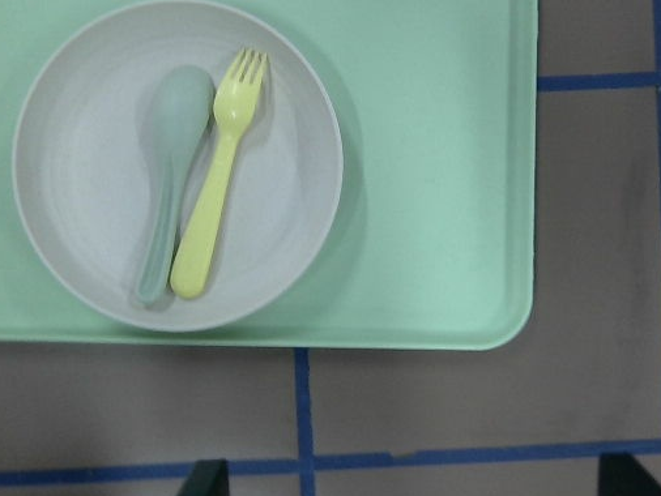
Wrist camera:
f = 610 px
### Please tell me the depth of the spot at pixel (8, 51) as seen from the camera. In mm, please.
403 mm

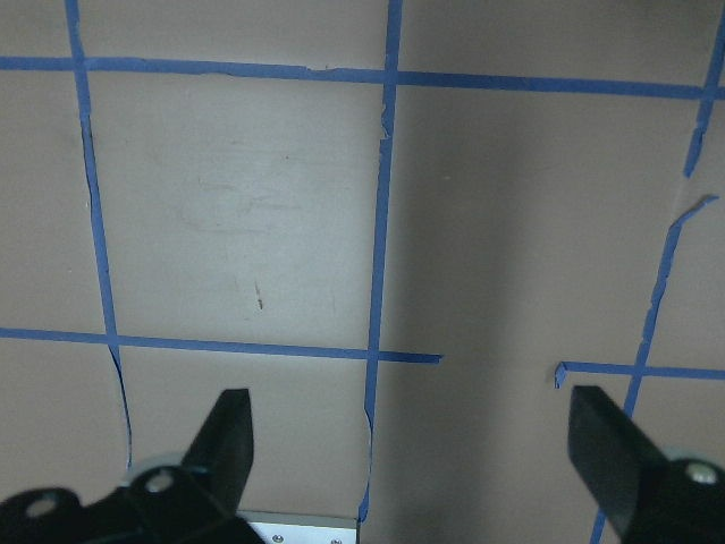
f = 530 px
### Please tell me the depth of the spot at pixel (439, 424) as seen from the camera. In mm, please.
502 mm

